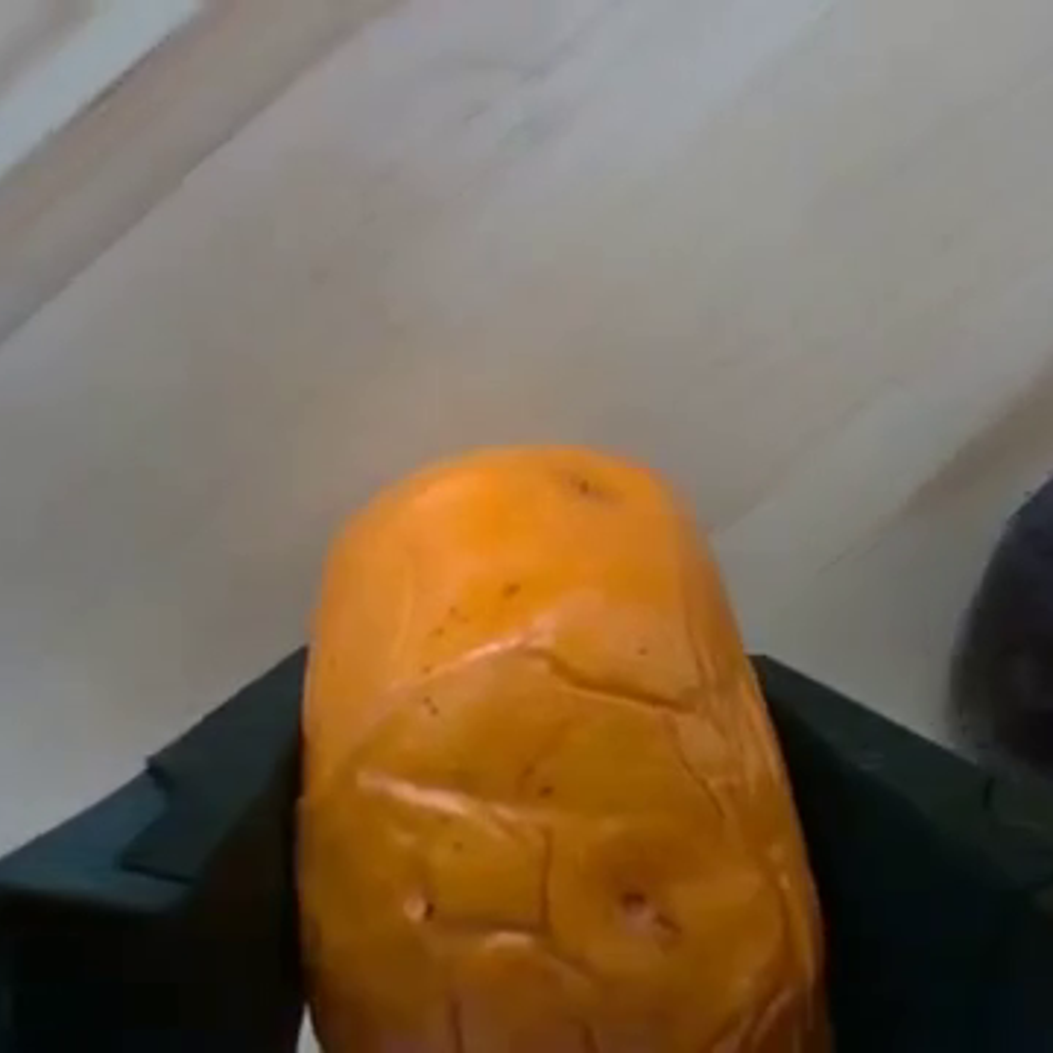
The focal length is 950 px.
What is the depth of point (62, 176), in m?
0.104
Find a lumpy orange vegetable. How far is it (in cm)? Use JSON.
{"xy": [563, 908], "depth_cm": 6.7}
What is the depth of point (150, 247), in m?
0.107
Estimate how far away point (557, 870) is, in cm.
6.8
